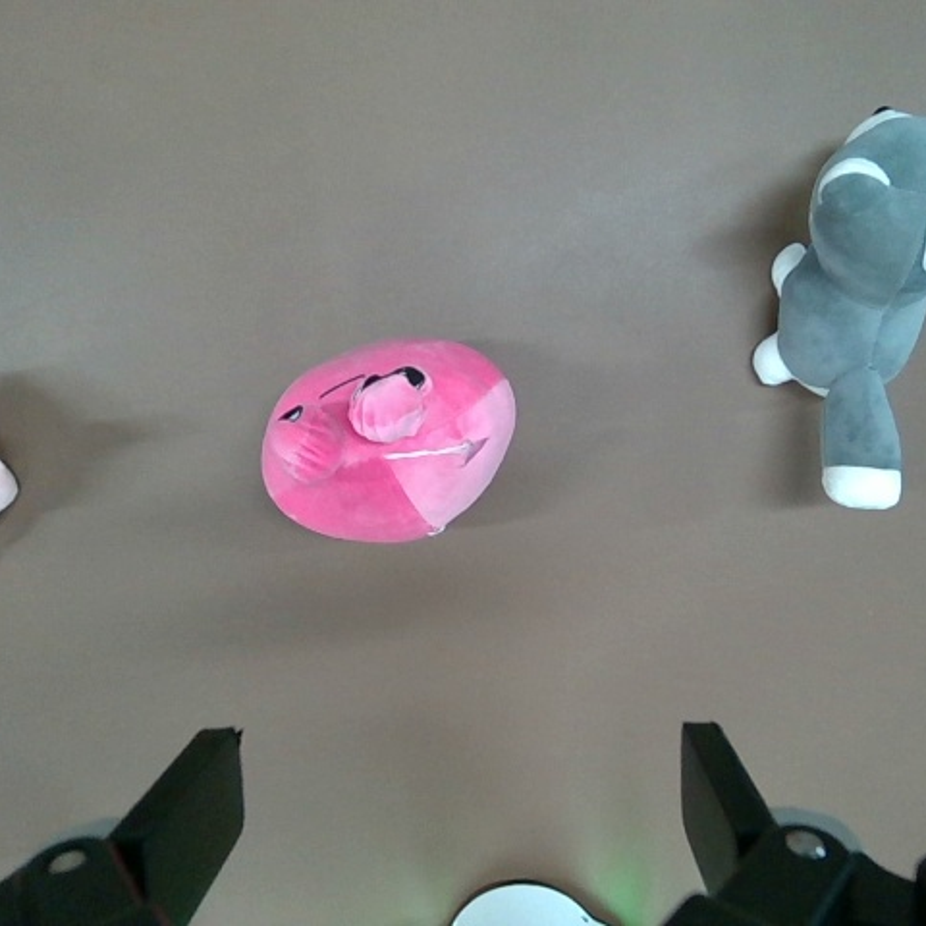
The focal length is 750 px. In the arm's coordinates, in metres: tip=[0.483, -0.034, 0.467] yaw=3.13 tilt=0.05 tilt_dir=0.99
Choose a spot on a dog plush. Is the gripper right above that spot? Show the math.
Dog plush: at (913, 197)
Where the gripper would land: (510, 446)
Error right in the picture ≈ 0.250 m
Error up in the picture ≈ 0.172 m
Picture right, in the arm's axes = (cos(yaw), sin(yaw)) = (cos(3.13), sin(3.13)) = (-1.000, 0.012)
Picture up, in the arm's axes = (-sin(yaw), cos(yaw)) = (-0.012, -1.000)
Move = error right × picture right + error up × picture up = 0.250 × (-1.000, 0.012) + 0.172 × (-0.012, -1.000) = (-0.252, -0.169) m
New position = tip + move = (0.483, -0.034) + (-0.252, -0.169) = (0.231, -0.203) m
Length of the move = √((-0.252)² + (-0.169)²) = 0.303 m
Lined up (within 0.02 m)? 0.303 ≥ 0.02, so no
